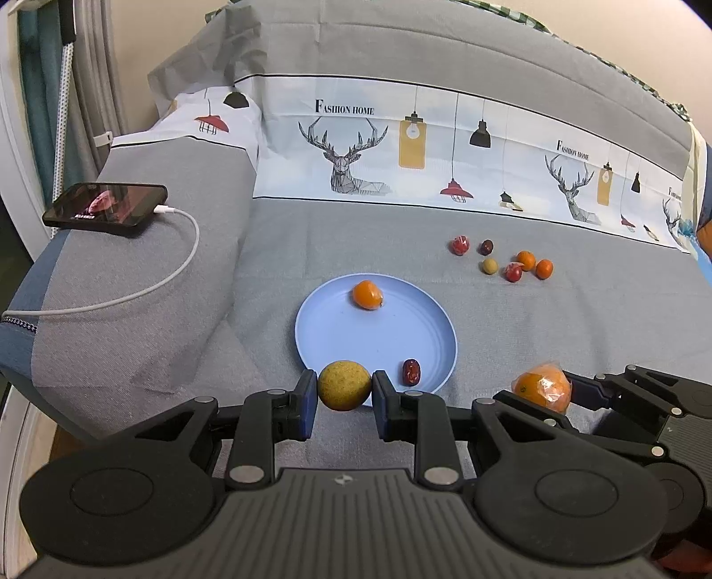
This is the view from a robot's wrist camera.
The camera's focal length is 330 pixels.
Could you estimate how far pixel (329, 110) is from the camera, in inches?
approx. 24.6 in
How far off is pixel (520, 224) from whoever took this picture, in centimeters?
approx. 64.0 cm
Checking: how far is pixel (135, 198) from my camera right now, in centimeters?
approx. 29.4 cm
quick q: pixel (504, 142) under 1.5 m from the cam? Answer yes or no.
yes
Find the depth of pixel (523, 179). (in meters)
approx. 0.714 m
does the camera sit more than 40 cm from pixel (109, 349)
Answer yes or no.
no
